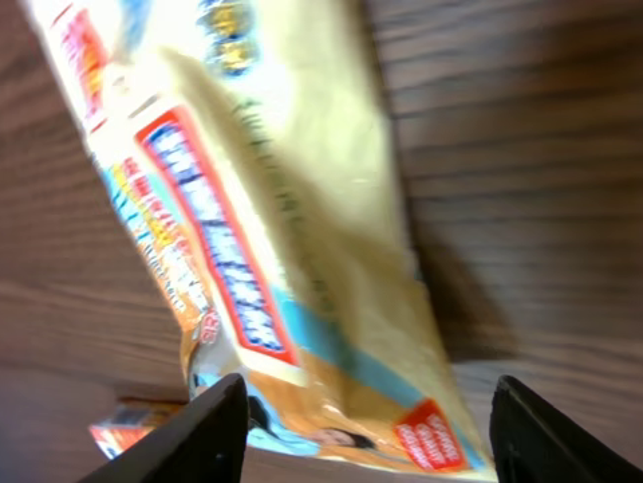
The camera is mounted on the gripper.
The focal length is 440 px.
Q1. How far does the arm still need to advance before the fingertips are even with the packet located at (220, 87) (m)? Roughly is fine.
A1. 0.06 m

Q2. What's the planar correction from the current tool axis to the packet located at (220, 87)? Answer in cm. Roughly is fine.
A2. left: 4 cm; up: 6 cm

